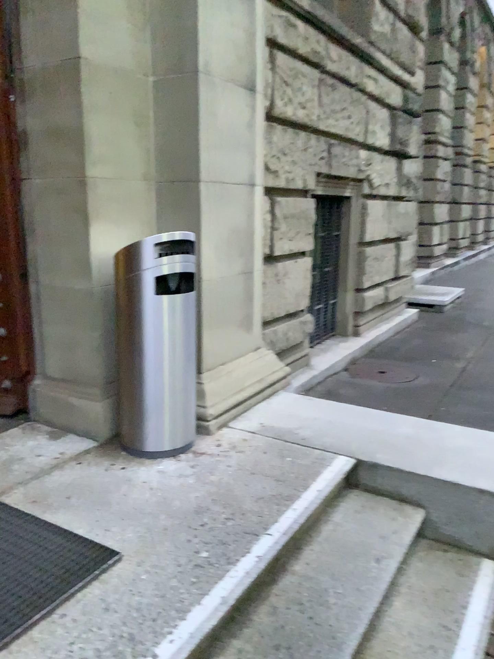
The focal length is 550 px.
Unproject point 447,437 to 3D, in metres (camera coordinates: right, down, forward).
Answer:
(1.03, 0.59, 2.79)

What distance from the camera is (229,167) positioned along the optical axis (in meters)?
2.95

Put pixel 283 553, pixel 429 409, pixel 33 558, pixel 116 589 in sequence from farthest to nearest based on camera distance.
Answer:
pixel 429 409 → pixel 283 553 → pixel 33 558 → pixel 116 589

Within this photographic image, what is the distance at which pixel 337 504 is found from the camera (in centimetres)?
246

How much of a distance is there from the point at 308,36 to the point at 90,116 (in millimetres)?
2657

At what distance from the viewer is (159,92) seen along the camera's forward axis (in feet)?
9.11

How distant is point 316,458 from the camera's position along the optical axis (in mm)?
2617

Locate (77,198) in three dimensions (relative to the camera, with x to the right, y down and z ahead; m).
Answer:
(-0.80, -0.59, 2.60)

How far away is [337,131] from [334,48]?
2.38ft

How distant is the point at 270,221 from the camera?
13.3 feet

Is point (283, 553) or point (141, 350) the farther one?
point (141, 350)

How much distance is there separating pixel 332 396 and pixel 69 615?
3262 mm

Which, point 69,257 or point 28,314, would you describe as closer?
point 69,257

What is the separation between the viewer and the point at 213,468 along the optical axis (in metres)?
2.49

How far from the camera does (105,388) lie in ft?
8.89

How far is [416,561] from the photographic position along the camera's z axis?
233cm

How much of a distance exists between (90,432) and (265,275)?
6.19ft

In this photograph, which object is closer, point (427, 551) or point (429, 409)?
point (427, 551)

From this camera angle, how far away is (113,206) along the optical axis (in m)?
2.67

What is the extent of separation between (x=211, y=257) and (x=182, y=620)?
1768mm

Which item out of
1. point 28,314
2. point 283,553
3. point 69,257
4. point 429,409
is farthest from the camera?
point 429,409

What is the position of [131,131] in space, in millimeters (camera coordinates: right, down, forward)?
(-564, -938, 2688)

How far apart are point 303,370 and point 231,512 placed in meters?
2.93
